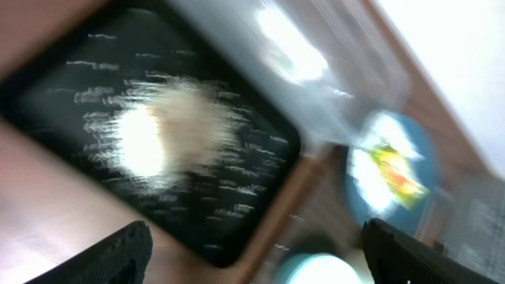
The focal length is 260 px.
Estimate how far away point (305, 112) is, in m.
0.370
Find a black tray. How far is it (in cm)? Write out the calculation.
Location: (136, 28)
Endpoints: (58, 42), (275, 193)
Span in pixels = √((275 − 58)² + (193 − 42)²) = 264 px
Real span ≈ 29.0 cm
Depth = focal length × real span / span in pixels = 260 × 29.0 / 264 = 28.6 cm
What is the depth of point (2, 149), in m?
0.226
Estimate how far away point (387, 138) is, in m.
0.377
